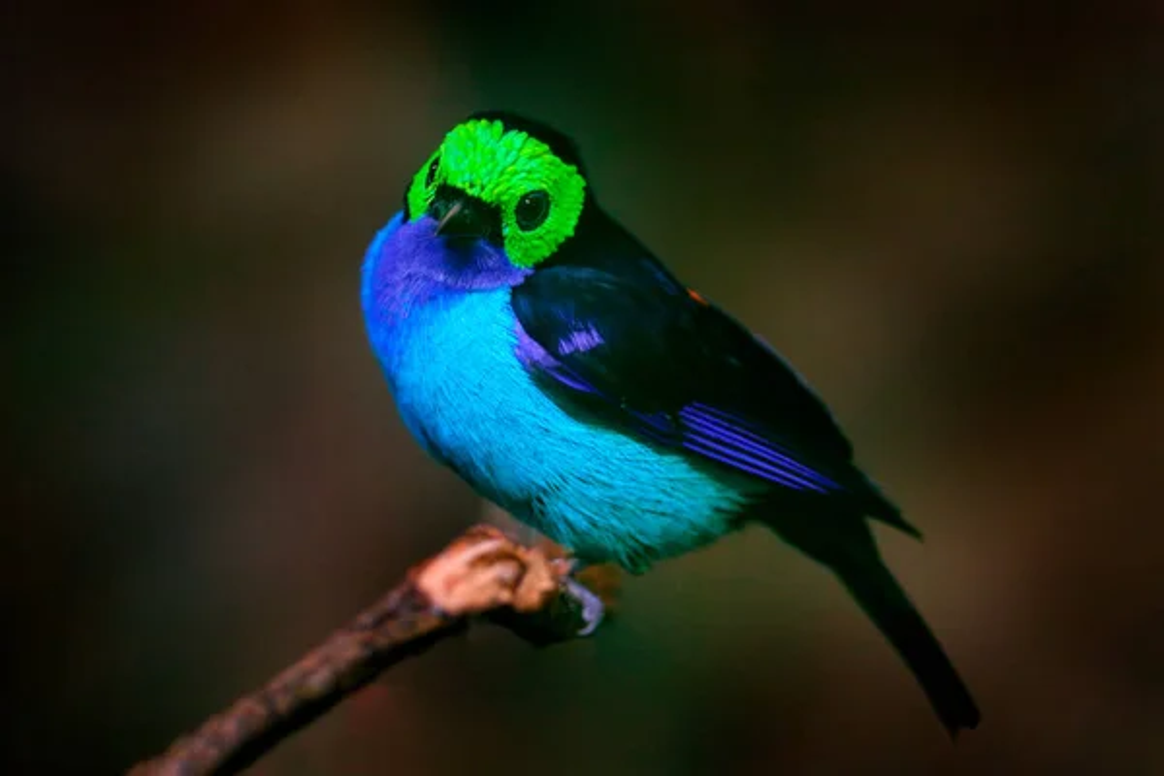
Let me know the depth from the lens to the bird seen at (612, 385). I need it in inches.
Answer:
Depth: 8.8 inches.
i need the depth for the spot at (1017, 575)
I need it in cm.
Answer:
It's 24.2 centimetres away.
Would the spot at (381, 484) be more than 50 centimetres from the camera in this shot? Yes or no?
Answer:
No
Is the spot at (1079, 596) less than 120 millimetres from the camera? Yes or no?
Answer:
No
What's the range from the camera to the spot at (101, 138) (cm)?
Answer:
Close to 25.2 centimetres.
